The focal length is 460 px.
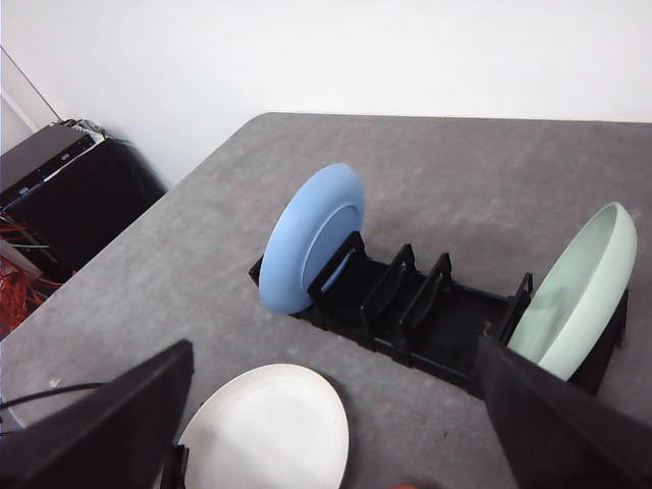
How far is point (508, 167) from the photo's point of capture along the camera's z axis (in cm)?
68.9

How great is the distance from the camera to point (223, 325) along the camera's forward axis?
65.8 cm

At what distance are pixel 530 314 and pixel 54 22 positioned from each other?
1.580m

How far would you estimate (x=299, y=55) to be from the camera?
94.2 cm

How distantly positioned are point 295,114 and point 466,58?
0.443m

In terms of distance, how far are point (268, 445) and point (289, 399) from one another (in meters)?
0.052

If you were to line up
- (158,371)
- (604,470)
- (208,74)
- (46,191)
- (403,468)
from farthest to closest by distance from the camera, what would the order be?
(46,191), (208,74), (403,468), (158,371), (604,470)

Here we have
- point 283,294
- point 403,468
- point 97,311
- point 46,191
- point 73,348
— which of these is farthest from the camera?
point 46,191

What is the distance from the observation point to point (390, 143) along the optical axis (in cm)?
85.0

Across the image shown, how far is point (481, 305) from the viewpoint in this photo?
52.9 centimetres

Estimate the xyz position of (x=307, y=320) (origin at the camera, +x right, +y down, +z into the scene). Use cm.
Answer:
(-3.7, 10.2, 60.7)

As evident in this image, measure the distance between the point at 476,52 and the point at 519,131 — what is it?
14.2 centimetres

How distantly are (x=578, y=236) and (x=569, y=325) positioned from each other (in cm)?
16.5

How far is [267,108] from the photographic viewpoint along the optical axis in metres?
1.128

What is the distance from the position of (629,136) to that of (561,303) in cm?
34.9

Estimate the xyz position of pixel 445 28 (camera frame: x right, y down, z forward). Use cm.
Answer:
(17.4, -33.8, 72.8)

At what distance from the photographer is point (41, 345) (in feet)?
2.521

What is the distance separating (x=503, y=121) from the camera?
2.539ft

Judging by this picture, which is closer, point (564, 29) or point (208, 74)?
point (564, 29)

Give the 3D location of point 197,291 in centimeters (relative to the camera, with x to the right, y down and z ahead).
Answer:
(-21.9, 7.8, 73.3)

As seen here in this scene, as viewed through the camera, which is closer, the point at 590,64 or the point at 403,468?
the point at 403,468

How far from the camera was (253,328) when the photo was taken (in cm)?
63.6

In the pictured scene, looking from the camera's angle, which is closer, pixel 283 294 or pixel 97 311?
pixel 283 294
